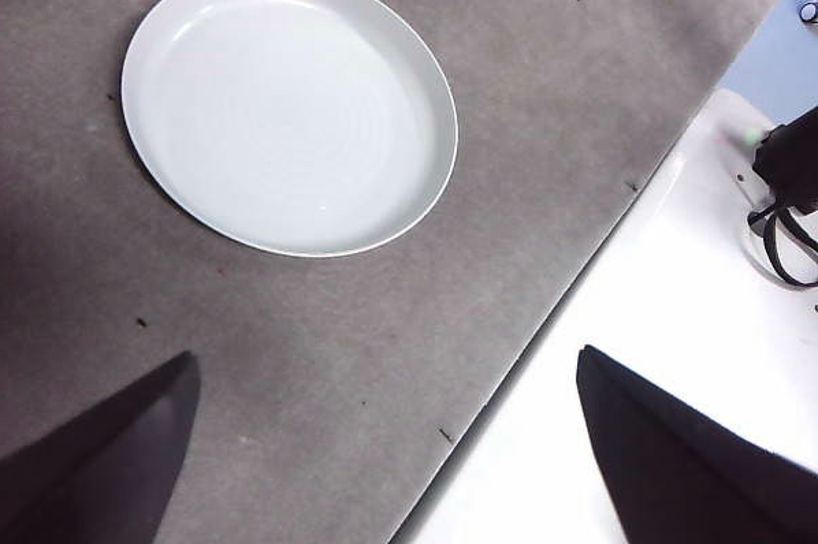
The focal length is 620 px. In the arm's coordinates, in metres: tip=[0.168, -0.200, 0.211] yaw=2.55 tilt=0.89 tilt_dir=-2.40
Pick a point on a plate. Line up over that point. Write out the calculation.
Plate: pixel (290, 105)
Spot straight below the gripper: (277, 474)
Error right in the picture ≈ -0.012 m, after correcting for the viewing angle (in raw pixels, the point is right of the landing spot)
Error up in the picture ≈ 0.195 m
Picture right, in the arm's axes = (cos(yaw), sin(yaw)) = (cos(2.55), sin(2.55)) = (-0.830, 0.558)
Picture up, in the arm's axes = (-sin(yaw), cos(yaw)) = (-0.558, -0.830)
Move = error right * picture right + error up * picture up = -0.012 * (-0.830, 0.558) + 0.195 * (-0.558, -0.830) = (-0.099, -0.169) m
Goal = tip + move = (0.168, -0.200) + (-0.099, -0.169) = (0.069, -0.369) m
Length of the move = sqrt((-0.099)^2 + (-0.169)^2) = 0.196 m
Lined up already (within 0.02 m)? 0.196 >= 0.02, so no
